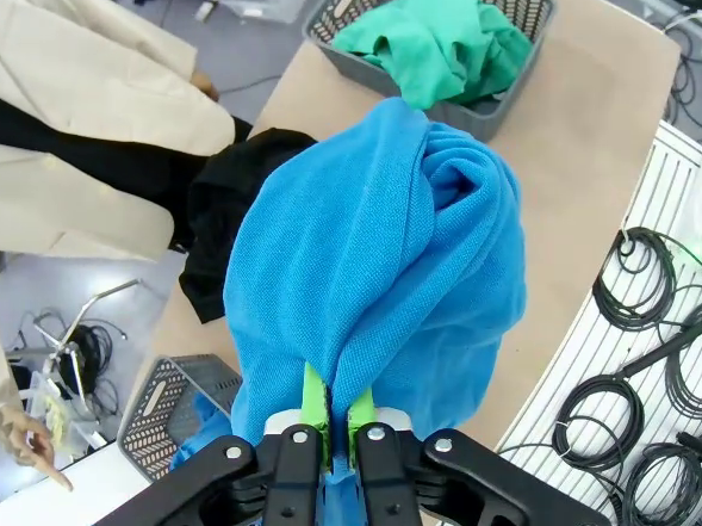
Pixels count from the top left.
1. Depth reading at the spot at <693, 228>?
60.8 centimetres
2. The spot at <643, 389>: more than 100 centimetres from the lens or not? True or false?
false
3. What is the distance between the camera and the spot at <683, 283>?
62.3 centimetres
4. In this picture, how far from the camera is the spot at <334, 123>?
66.4 centimetres
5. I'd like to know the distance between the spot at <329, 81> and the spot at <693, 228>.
69.9 centimetres
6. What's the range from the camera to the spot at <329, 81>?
67.1 centimetres
